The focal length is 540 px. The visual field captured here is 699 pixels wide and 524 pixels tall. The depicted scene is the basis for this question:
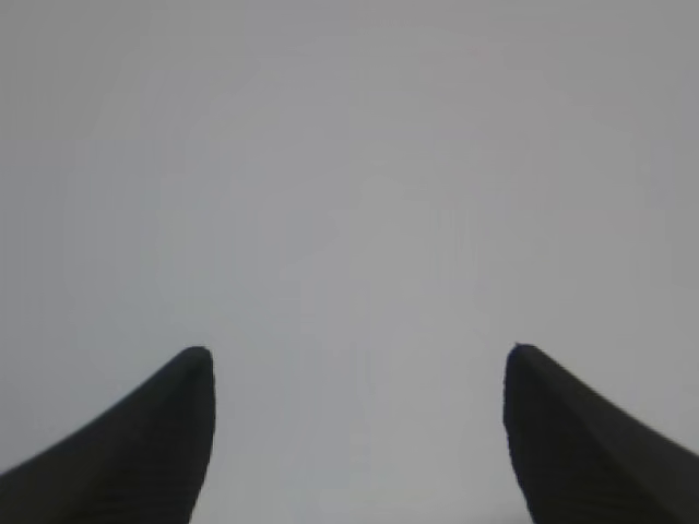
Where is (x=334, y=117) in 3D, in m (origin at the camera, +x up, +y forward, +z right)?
(0.101, 0.428, -0.012)

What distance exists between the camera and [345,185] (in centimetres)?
43.4

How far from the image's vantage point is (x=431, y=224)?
0.444 m

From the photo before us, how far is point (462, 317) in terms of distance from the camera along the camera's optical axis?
448 mm

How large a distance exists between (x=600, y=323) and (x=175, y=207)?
368mm

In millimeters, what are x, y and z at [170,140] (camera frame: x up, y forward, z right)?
(80, 414, -137)

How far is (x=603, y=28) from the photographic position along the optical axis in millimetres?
446

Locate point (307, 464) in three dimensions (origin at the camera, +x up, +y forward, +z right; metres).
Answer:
(-0.187, 0.457, -0.036)

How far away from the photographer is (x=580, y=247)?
45.8cm

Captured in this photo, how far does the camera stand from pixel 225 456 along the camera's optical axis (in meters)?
0.445

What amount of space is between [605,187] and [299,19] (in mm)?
288

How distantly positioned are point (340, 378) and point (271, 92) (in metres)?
0.236

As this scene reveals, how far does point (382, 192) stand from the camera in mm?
438

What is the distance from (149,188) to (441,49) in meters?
0.255

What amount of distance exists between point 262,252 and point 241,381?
10.5 centimetres

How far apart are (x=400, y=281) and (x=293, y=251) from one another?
9.1cm

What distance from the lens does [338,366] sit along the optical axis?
0.439m

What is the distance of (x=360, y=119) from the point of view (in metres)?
0.431
